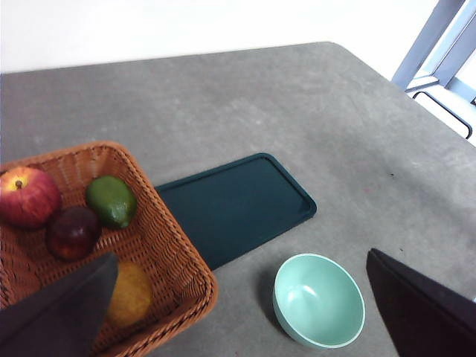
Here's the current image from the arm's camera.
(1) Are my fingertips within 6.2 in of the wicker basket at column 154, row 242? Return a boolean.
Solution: False
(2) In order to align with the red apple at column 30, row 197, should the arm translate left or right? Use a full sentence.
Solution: To center on the red apple at column 30, row 197, the arm must translate left.
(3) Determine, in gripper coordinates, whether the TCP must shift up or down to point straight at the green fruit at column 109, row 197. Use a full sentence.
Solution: In the gripper frame, pointing straight at the green fruit at column 109, row 197 requires the gripper to move down.
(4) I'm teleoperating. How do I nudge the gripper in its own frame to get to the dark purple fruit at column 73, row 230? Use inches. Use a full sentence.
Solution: Measured from the fingertips in the gripper's frame, the dark purple fruit at column 73, row 230 lies 8 in left, 5 in down and 9 in forward.
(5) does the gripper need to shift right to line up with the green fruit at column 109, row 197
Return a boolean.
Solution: False
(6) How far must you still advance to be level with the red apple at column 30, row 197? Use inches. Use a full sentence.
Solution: For the fingertips to be even with the red apple at column 30, row 197, the arm must advance 10 in.
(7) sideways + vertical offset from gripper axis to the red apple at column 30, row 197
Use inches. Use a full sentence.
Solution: To line the gripper up with the red apple at column 30, row 197 in its own frame, it should move 10 in left and 3 in down.
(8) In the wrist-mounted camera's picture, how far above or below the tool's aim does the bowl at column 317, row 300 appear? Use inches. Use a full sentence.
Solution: In the gripper frame, the vertical correction needed to align with the bowl at column 317, row 300 is 10 in down.
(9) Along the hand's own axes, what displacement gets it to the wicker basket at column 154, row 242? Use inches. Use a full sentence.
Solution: Measured from the fingertips in the gripper's frame, the wicker basket at column 154, row 242 lies 5 in left, 6 in down and 11 in forward.
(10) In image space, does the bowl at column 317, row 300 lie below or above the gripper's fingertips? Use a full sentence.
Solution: The bowl at column 317, row 300 appears below the gripper's fingertips in the shot.
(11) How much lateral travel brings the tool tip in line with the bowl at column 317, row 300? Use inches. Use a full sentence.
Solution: Measured left/right from the fingertips, the bowl at column 317, row 300 sits 4 in right.
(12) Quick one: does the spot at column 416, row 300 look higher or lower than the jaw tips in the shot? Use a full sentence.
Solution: In the shot, the spot at column 416, row 300 appears lower than the jaw tips.
